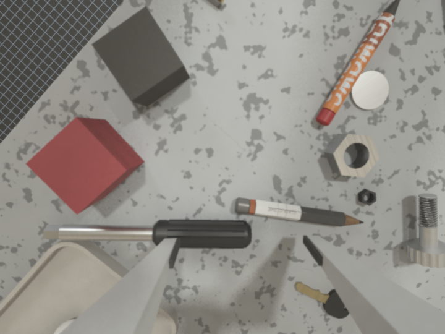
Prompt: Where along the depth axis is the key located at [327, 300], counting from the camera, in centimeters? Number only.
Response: 18.6

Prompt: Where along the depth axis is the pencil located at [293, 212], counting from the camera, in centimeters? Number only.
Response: 16.9

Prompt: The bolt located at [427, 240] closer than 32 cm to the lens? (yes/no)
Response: Yes.

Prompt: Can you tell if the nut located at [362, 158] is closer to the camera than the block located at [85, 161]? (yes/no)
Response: No.

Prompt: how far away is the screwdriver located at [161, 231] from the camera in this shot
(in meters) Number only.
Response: 0.160

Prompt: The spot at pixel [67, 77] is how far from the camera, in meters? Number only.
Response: 0.161

